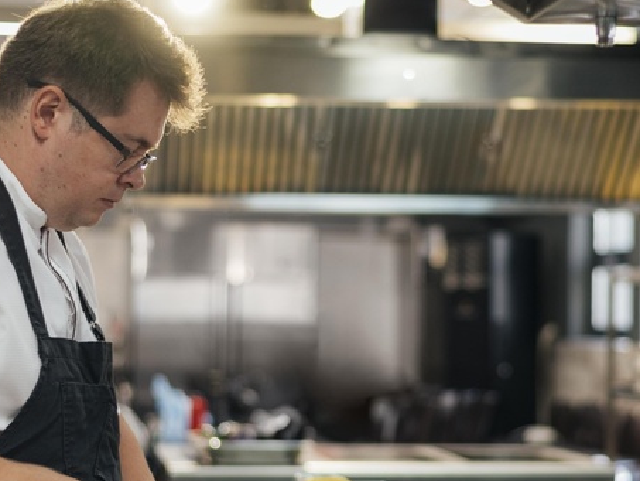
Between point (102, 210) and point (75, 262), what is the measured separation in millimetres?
185

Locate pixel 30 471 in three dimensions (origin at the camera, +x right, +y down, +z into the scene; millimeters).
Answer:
(-376, 300, 1951)

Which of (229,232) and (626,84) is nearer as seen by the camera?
(626,84)

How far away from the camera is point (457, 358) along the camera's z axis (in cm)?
1336

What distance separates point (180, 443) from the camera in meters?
6.57

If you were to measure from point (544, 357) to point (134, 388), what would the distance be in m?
3.46

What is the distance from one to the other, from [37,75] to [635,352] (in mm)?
8134

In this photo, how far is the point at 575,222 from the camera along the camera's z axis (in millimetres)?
12284

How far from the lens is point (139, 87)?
216 centimetres

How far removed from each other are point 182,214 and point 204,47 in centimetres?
813

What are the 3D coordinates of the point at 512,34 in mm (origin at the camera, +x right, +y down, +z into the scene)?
(674, -719, 5283)

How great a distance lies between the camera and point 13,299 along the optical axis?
2064mm

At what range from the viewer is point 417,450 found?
6039mm

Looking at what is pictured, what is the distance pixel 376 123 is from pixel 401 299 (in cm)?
832

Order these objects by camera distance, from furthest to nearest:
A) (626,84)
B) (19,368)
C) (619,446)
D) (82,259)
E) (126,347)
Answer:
1. (126,347)
2. (619,446)
3. (626,84)
4. (82,259)
5. (19,368)

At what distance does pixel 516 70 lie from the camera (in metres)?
5.17

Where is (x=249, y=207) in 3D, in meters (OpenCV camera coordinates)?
(-0.27, -0.13, 5.78)

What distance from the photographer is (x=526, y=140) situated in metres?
5.60

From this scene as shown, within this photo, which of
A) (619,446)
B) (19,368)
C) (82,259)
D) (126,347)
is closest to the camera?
(19,368)

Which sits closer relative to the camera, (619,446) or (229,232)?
(619,446)

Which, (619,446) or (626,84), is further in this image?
(619,446)

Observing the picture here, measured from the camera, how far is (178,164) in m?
5.72

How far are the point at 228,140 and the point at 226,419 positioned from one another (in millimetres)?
4368
